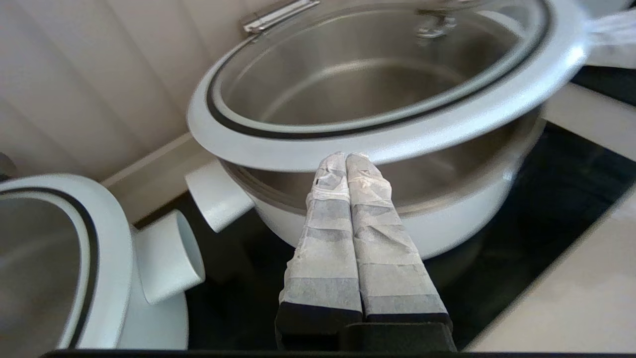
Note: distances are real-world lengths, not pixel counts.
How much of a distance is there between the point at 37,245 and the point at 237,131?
0.791ft

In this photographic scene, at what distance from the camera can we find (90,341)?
19.4 cm

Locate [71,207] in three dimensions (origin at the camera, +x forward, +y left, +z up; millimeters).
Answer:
(266, 204, -19)

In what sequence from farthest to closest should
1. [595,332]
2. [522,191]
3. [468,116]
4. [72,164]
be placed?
[72,164] > [522,191] > [595,332] > [468,116]

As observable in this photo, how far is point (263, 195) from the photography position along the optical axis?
0.261 m

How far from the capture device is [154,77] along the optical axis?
43.3 centimetres

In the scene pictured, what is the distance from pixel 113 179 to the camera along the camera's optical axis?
1.454 feet

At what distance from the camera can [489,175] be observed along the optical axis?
233 millimetres

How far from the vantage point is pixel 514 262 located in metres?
0.308

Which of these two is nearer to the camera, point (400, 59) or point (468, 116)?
point (468, 116)

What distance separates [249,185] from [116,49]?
282 millimetres

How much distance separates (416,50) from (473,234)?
0.807 ft

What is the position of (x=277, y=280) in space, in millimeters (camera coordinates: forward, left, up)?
(333, 41, -99)

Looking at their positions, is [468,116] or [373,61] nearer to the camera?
[468,116]

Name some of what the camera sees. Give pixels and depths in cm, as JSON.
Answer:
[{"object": "pot", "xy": [462, 222], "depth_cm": 27.4}]

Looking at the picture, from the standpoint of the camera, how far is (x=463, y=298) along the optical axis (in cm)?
29.7

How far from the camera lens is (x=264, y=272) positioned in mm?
341

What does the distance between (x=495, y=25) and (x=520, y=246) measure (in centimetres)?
22.5
